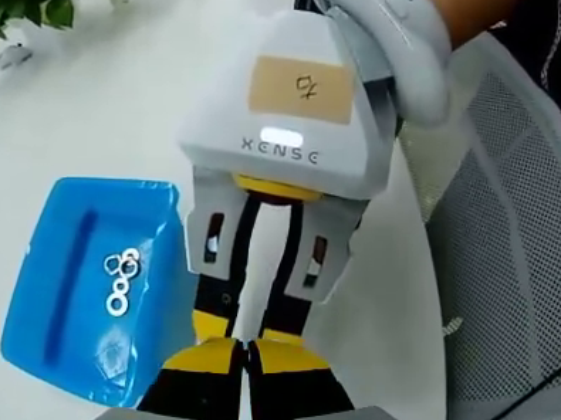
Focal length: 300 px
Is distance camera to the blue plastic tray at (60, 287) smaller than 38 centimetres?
yes

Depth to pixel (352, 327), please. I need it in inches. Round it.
about 9 inches

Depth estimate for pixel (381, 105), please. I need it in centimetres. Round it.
about 8 centimetres

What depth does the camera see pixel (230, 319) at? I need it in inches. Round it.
about 6 inches

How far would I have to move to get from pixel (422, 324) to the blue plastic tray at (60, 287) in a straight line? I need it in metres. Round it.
about 0.31 metres

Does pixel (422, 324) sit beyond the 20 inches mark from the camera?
no

